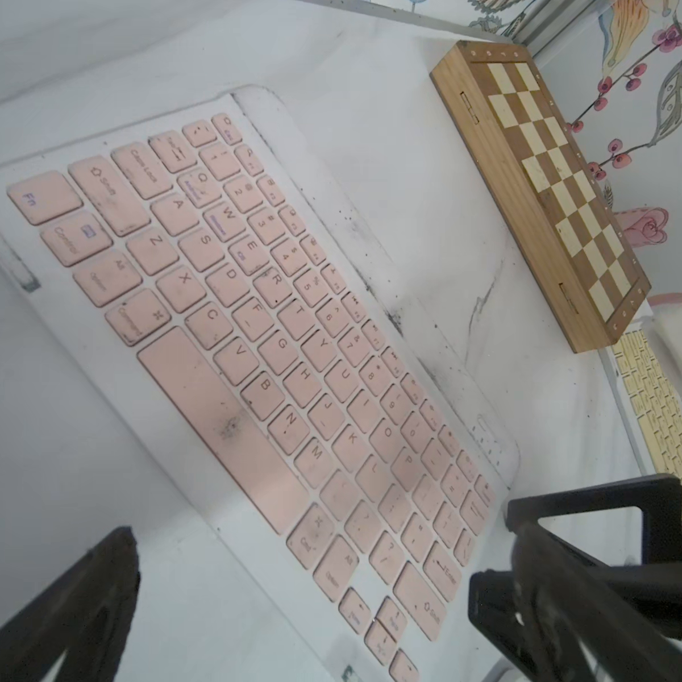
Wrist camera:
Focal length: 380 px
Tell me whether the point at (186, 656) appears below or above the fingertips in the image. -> Below.
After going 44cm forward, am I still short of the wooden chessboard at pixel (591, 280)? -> No.
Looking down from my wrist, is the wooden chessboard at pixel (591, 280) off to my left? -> No.
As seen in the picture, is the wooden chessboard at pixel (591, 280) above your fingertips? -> Yes.
